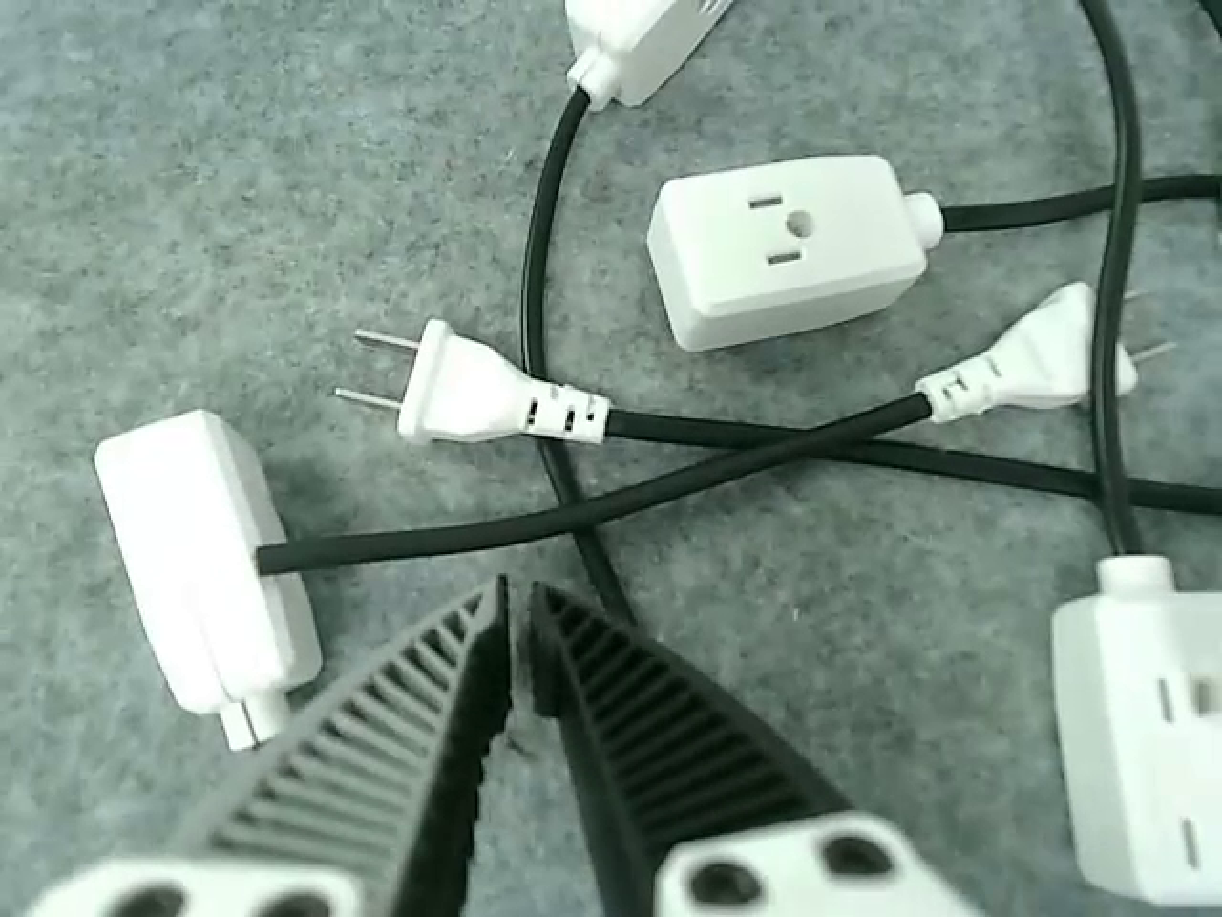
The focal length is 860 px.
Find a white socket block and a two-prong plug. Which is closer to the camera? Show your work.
White socket block: at (191, 566), depth: about 14.3 cm
Two-prong plug: at (466, 394), depth: about 16.6 cm
Depths: 14.3 < 16.6
Answer: white socket block
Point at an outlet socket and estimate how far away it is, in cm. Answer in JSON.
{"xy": [783, 249], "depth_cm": 16.5}
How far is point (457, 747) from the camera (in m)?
0.095
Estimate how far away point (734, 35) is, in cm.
20.3
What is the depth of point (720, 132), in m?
0.196
